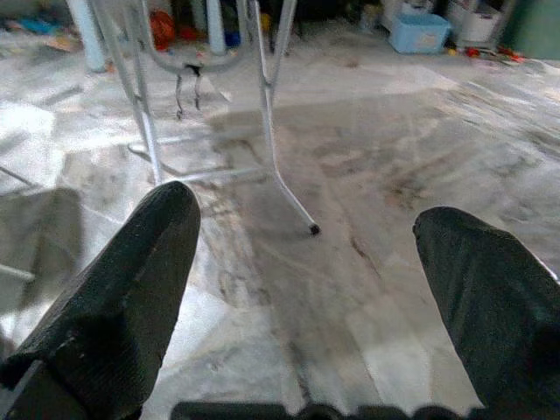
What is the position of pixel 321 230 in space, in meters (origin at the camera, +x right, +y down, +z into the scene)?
(0.125, 0.069, 1.071)

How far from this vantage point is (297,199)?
3.824ft

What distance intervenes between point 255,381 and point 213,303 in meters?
0.217

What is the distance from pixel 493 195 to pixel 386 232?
17.50 inches

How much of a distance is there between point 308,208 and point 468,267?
3.471 feet

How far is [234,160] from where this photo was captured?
130.7 cm

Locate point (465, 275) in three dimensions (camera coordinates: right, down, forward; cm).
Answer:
(4.0, 1.5, 7.7)

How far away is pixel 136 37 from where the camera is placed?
853mm

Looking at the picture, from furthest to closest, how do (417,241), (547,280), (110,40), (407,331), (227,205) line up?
(227,205)
(407,331)
(110,40)
(417,241)
(547,280)

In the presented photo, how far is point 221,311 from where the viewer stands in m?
0.886

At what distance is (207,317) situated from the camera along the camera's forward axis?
873 millimetres

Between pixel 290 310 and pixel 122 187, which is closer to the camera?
pixel 290 310

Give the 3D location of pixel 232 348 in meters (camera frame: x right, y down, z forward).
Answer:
(-0.108, 0.323, 0.820)

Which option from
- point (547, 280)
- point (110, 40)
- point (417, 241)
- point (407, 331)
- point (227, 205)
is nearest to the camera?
point (547, 280)

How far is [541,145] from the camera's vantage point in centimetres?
142.6

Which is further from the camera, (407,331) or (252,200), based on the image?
(252,200)

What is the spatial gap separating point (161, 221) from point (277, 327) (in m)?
0.832

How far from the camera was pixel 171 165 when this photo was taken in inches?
50.28

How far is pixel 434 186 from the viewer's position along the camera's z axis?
1228 mm

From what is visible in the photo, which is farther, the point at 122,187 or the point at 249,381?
the point at 122,187

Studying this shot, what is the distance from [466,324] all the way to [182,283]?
66mm

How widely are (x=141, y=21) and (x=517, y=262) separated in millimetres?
993

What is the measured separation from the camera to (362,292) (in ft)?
3.043
